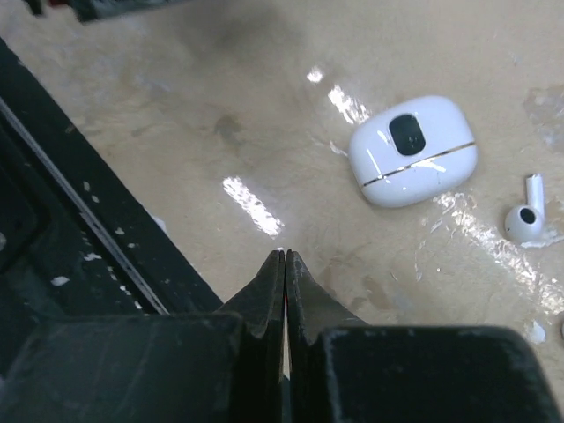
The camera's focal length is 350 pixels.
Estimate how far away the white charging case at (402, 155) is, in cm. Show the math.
True span ≈ 5.1 cm
Opposite edges: (355, 174), (470, 129)
Span in pixels = √((470 − 355)² + (174 − 129)²) = 123 px
Depth = focal length × true span / span in pixels = 350 × 5.1 / 123 = 14.5 cm
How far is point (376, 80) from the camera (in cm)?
17.7
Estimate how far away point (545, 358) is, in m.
0.156
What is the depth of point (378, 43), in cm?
17.7
